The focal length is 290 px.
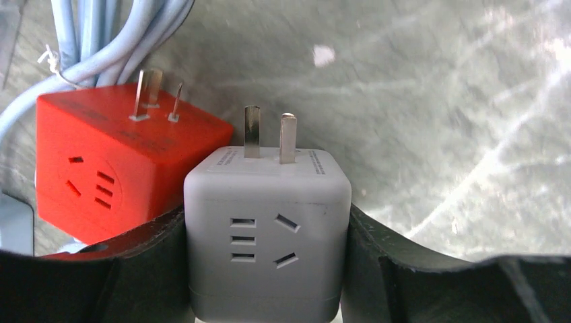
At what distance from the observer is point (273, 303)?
0.099 metres

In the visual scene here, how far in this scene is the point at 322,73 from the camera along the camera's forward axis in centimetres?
13.3

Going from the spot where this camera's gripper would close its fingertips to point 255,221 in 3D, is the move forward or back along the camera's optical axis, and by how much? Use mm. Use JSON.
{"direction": "back", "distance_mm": 55}

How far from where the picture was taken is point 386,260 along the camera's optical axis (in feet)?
0.226

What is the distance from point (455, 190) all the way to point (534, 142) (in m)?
0.036

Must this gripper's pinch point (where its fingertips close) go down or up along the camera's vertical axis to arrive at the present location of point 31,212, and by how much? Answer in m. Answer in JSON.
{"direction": "down", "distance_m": 0.022}

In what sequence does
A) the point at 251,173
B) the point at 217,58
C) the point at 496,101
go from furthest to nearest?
the point at 217,58
the point at 496,101
the point at 251,173

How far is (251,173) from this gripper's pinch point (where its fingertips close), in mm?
55

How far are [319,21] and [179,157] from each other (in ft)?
0.271

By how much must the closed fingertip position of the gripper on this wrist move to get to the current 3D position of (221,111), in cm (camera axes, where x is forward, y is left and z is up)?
(0.4, 2.7, 4.5)

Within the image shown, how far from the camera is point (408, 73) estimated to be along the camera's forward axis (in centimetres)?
12.4

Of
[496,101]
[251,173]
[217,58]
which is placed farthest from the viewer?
[217,58]

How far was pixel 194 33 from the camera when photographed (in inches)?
5.64

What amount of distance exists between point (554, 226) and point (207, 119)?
0.552 feet

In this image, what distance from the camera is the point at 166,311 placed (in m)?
0.090

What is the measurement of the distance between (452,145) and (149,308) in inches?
5.17

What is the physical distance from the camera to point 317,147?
146mm

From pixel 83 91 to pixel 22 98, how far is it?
0.341 feet

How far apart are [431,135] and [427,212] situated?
39 mm

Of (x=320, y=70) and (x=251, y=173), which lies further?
(x=320, y=70)

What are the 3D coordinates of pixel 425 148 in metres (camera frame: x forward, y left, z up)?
(0.132, -0.064, 0.007)

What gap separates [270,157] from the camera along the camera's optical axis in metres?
0.117

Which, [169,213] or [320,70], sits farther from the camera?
[320,70]

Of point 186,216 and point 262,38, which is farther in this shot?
point 262,38

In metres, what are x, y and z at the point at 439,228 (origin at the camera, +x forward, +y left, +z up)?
(0.143, -0.077, -0.032)

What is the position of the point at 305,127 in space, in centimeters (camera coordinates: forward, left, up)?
(14.4, -1.0, 1.8)

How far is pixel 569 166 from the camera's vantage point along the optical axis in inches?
4.68
